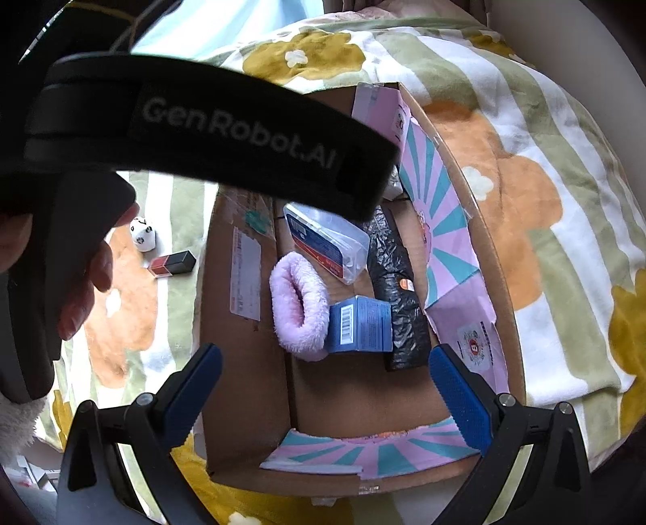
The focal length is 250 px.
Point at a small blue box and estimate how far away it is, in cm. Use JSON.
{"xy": [359, 325], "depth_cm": 16.4}
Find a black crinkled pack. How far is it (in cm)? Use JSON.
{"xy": [396, 283], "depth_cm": 19.2}
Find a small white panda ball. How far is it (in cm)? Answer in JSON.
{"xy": [143, 236], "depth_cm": 29.6}
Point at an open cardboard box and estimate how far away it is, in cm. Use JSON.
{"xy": [242, 364], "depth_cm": 14.7}
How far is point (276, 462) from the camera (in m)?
0.11
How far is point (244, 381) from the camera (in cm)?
14.3
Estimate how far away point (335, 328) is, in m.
0.18
